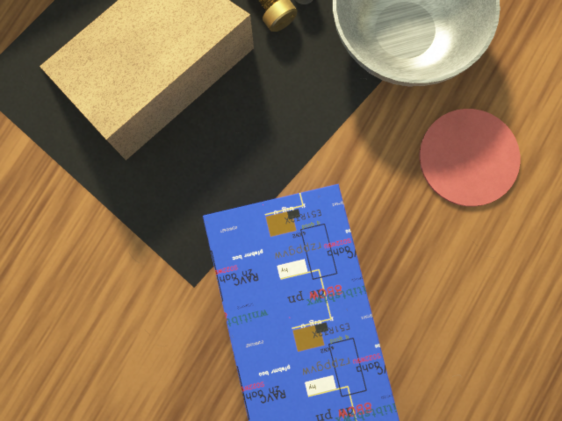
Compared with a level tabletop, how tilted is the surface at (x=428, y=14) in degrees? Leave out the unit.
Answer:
3
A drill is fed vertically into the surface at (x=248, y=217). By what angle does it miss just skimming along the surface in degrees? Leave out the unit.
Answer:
90
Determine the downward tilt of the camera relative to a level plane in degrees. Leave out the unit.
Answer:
81
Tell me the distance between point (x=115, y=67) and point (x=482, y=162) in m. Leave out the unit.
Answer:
0.333
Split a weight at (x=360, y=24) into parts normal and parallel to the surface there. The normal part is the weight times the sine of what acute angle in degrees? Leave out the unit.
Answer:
52
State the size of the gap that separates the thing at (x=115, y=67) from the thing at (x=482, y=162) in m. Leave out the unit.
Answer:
0.176
